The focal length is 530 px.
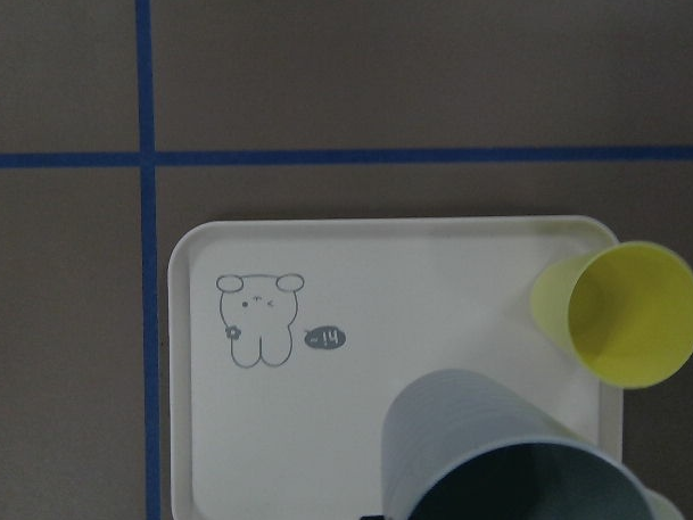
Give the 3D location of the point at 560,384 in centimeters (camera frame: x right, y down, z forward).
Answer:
(15.0, 8.7, 36.9)

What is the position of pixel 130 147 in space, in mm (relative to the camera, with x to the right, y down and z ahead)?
(-148, -77, 363)

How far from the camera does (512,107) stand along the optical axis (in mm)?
366

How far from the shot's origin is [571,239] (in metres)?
0.366

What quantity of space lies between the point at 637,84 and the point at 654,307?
0.524 ft

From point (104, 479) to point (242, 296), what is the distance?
0.160 metres

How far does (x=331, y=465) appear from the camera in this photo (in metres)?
0.367

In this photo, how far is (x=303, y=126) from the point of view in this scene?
0.365 m

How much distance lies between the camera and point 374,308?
0.366m

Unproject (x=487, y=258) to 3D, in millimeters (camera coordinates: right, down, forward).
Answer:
(98, -1, 366)

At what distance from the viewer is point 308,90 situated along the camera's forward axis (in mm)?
364

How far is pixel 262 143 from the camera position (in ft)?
1.196

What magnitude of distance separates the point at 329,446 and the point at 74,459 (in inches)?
6.97

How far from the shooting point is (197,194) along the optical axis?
36.5 cm

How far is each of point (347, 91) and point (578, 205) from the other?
179 millimetres

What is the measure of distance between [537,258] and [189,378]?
25.5 cm

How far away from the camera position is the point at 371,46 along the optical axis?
0.364m

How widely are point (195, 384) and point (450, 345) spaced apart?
0.178m
